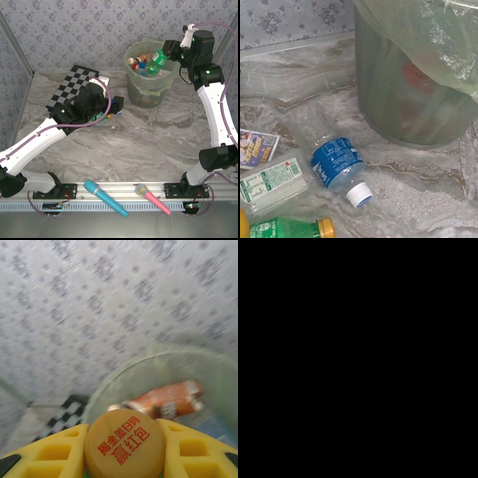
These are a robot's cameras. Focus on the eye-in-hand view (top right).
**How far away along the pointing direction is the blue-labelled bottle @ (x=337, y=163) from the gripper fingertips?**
23.9 cm

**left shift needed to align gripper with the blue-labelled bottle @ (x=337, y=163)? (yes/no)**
Yes

